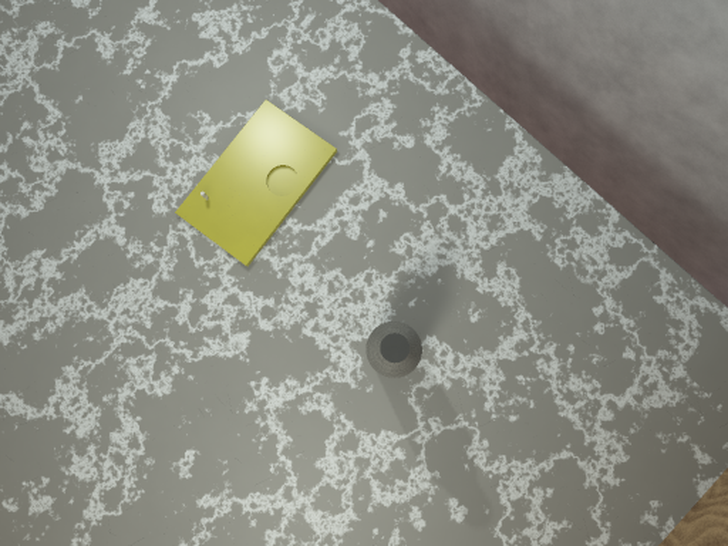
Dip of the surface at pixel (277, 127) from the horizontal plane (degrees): 0
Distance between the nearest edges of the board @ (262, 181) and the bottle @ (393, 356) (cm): 20
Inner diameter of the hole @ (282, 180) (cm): 4
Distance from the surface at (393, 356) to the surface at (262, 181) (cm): 34
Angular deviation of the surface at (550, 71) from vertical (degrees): 0
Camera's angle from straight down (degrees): 10
